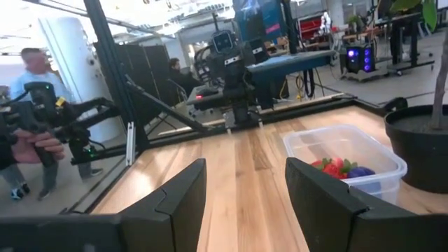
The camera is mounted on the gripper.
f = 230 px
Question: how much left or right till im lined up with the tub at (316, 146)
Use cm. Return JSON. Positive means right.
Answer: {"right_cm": 15.7}

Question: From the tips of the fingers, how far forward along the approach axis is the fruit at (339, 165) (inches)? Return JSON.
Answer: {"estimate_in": 8.9}

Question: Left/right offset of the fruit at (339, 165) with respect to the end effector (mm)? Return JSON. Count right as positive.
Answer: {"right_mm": 175}

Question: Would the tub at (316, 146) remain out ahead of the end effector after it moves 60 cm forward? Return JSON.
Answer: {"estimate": false}

